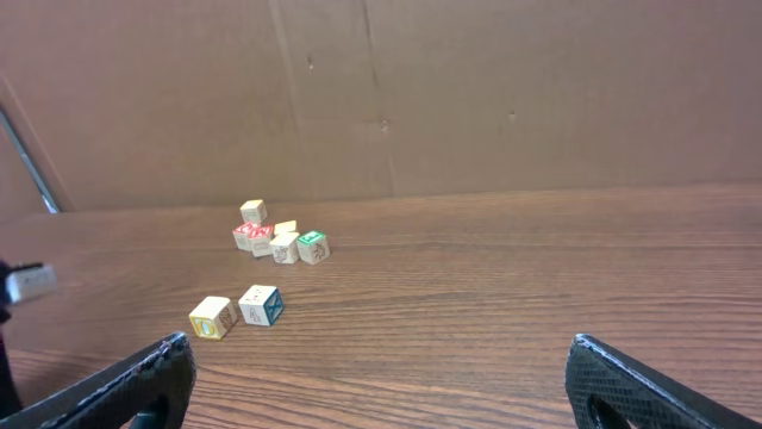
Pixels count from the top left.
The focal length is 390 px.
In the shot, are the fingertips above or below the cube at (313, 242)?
Below
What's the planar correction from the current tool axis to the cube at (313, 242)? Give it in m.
Left: 0.083m and down: 0.166m
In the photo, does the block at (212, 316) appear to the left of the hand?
Yes
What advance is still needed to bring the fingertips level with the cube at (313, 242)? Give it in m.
0.358m
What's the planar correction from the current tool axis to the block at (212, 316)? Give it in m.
Left: 0.167m and down: 0.183m
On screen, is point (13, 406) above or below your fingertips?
Below
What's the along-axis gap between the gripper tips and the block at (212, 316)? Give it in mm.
235mm
